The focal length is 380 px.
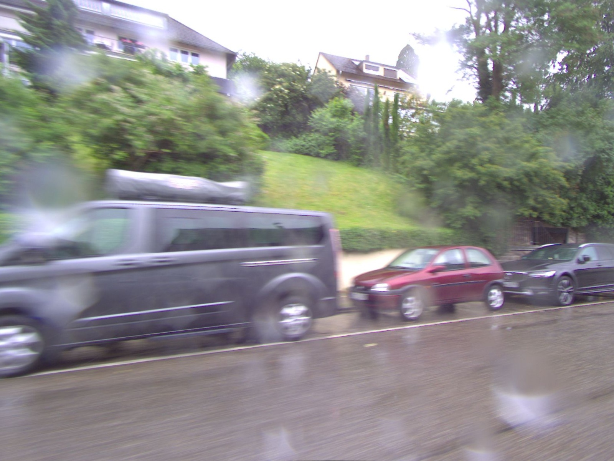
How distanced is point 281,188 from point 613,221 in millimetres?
16175

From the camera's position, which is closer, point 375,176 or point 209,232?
point 209,232

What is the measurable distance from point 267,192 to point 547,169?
912cm

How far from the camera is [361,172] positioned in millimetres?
19066

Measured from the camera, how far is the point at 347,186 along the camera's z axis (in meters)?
16.2

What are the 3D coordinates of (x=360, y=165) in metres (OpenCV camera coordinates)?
(3.04, -3.55, 21.44)

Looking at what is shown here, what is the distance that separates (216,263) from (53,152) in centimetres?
634

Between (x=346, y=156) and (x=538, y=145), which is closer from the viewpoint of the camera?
(x=538, y=145)

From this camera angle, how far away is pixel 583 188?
51.6 feet

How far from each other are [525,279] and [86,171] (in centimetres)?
1266

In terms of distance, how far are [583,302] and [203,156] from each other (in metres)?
10.7

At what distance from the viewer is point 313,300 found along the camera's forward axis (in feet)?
19.1

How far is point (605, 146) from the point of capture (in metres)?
14.3

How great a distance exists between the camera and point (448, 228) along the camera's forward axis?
41.5 ft

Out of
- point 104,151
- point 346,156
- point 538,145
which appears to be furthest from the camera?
point 346,156

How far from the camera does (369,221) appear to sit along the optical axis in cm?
1223

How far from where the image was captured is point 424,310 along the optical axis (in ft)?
26.9

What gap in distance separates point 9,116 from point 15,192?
2.01 m

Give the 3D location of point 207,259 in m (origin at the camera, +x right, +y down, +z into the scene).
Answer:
(-1.31, 0.37, 5.11)

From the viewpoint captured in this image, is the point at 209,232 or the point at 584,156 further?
the point at 584,156

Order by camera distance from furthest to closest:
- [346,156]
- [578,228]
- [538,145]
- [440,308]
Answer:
[346,156], [578,228], [538,145], [440,308]

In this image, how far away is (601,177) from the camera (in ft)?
54.4

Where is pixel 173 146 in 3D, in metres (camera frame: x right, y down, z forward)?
(-3.23, -1.95, 9.46)
